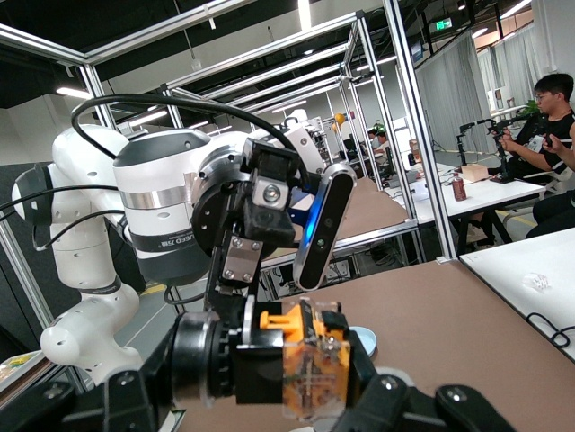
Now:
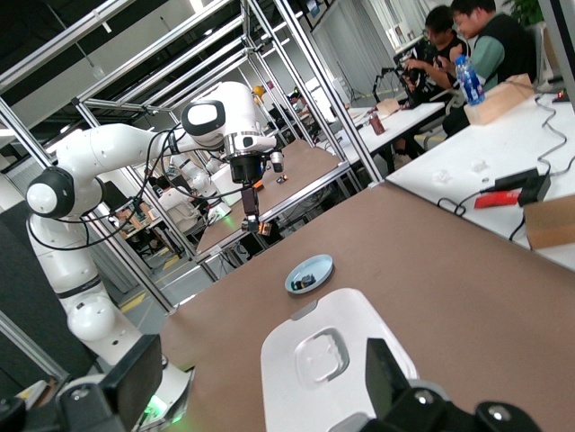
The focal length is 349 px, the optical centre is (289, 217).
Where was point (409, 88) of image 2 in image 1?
[505, 160]
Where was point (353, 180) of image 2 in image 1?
[416, 241]
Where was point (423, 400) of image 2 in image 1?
on the gripper
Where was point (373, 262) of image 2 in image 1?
[428, 365]
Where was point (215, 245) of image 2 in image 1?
hidden
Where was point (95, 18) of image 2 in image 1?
[204, 12]
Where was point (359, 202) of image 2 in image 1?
[423, 276]
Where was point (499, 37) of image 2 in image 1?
out of view
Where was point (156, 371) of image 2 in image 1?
on the gripper
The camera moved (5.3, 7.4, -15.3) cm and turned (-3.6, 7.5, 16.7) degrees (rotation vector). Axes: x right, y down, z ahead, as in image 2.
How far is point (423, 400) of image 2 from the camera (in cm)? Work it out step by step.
Match in image 1: it moves with the camera, so can't triangulate
Depth ~ 10.2 cm
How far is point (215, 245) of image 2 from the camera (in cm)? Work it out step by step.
Match in image 1: hidden, so can't triangulate
Depth ~ 229.4 cm
